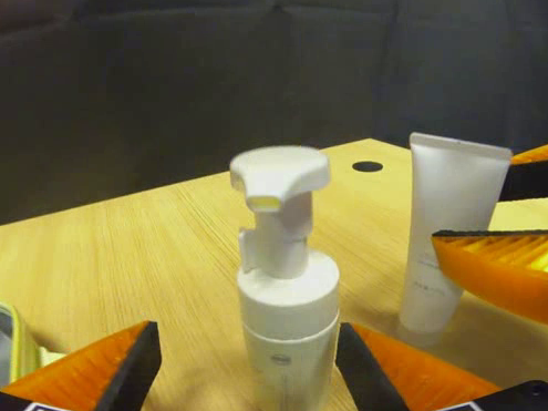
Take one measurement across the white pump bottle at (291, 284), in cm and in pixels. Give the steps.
Real size ≈ 4.0 cm
Edge pixels: (238, 288), (339, 282)
Size in the image = √((339 - 238)² + (288 - 282)²) = 101 px
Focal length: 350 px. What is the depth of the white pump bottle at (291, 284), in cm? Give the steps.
Depth = focal length · real size / size in the image = 350 · 4.0 / 101 = 13.9 cm
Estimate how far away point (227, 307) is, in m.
0.312
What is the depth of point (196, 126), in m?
0.571
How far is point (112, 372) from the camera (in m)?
0.101
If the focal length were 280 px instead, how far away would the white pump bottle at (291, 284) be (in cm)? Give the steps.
Depth = focal length · real size / size in the image = 280 · 4.0 / 101 = 11.1 cm
